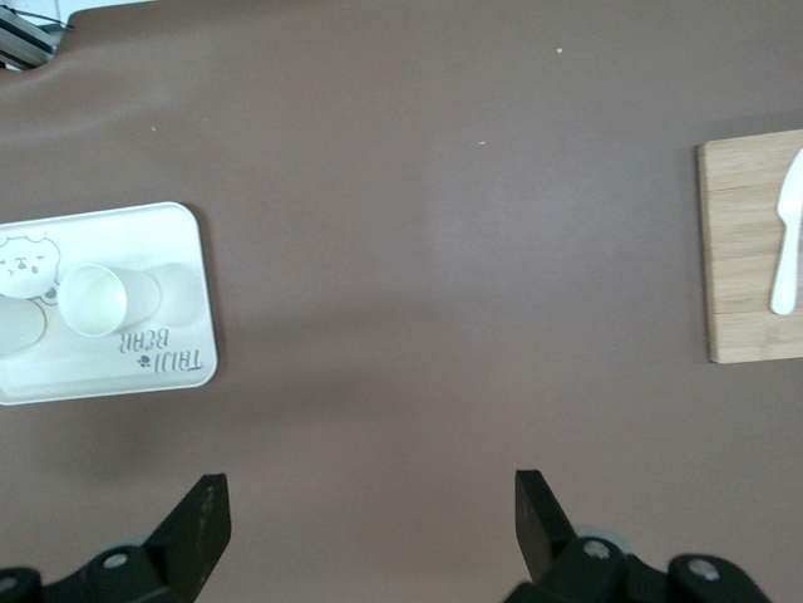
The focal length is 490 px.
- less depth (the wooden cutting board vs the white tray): wooden cutting board
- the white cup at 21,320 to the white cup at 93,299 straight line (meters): 0.136
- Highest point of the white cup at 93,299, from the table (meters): 0.075
